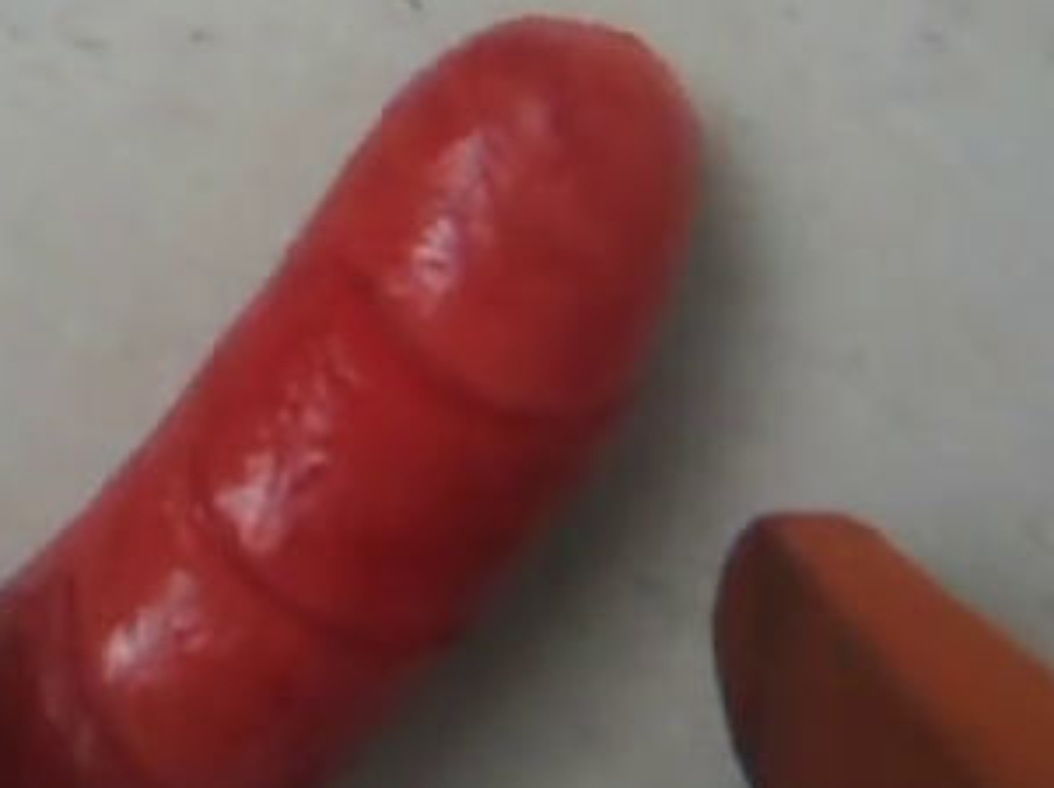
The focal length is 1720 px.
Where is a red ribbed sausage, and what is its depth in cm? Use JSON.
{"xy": [327, 485], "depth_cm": 12.1}
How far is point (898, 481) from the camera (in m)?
0.144
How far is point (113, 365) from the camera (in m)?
0.149
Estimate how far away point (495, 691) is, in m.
0.148
